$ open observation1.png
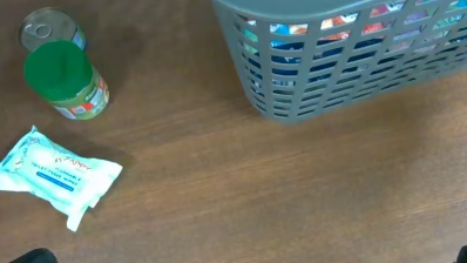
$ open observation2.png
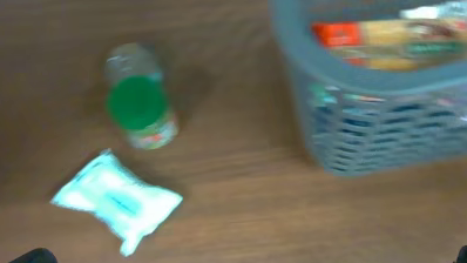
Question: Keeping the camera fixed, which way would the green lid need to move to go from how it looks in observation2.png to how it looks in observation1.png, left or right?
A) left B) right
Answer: A)

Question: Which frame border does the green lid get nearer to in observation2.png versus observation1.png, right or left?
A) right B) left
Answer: A)

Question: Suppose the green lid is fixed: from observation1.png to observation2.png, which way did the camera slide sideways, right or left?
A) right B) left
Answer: B)

